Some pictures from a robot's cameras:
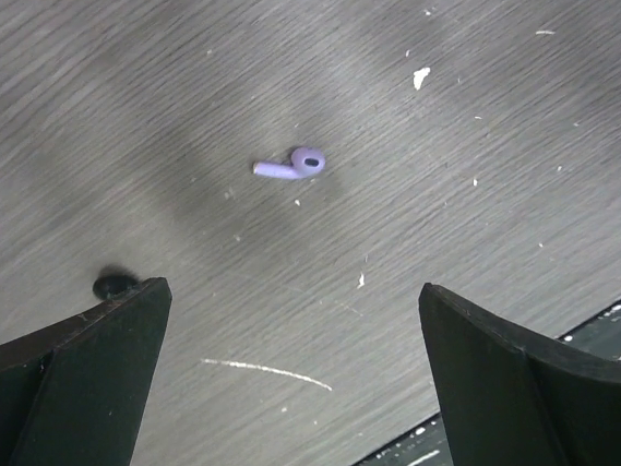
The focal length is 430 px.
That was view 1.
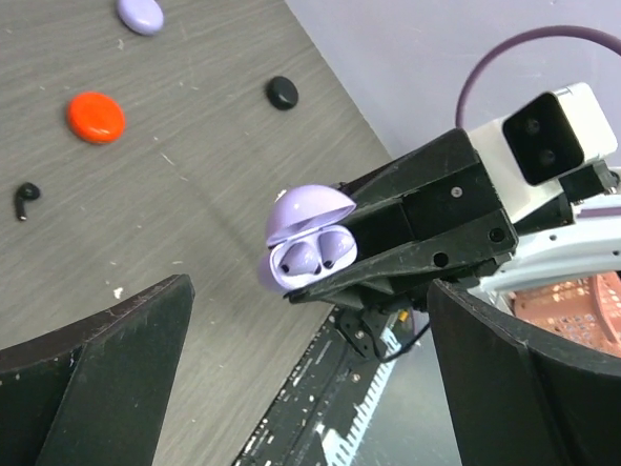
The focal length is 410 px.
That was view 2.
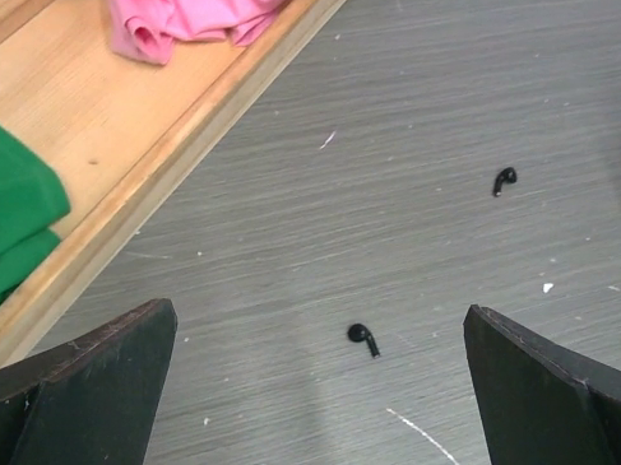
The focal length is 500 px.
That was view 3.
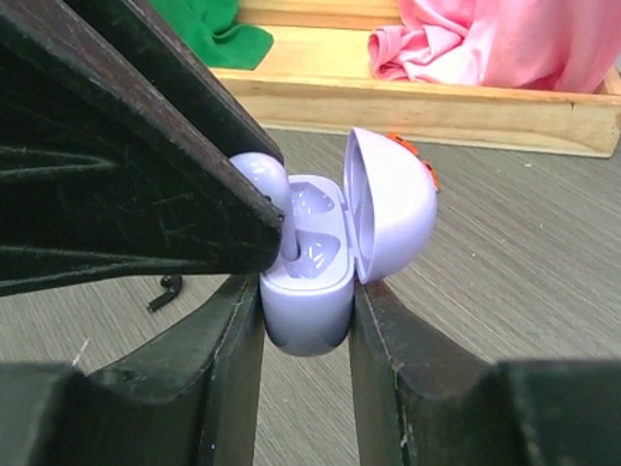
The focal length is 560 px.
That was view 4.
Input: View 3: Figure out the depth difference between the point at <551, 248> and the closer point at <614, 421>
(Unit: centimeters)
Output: 37.9 centimetres
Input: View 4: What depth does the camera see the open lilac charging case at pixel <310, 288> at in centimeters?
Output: 11.1 centimetres
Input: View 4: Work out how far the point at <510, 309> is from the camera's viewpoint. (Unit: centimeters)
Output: 35.5 centimetres
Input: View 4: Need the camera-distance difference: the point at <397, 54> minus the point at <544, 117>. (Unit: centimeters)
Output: 10.3 centimetres
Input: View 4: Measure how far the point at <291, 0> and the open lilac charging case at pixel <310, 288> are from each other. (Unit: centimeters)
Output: 61.6 centimetres
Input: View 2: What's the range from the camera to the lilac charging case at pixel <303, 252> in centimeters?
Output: 17.0 centimetres
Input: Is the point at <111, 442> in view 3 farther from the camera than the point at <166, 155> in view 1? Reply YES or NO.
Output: NO
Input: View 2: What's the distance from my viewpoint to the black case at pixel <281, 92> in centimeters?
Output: 57.0 centimetres
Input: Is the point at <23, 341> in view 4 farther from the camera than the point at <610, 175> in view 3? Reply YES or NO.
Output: NO
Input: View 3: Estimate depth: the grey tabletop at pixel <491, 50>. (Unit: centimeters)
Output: 52.9 centimetres
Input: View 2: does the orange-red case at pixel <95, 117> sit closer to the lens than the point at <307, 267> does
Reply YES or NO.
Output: NO
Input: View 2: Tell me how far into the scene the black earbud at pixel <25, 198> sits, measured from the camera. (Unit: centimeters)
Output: 33.9 centimetres
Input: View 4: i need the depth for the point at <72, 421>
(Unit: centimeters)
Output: 4.2 centimetres
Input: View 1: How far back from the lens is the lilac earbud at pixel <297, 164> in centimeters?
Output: 19.3 centimetres
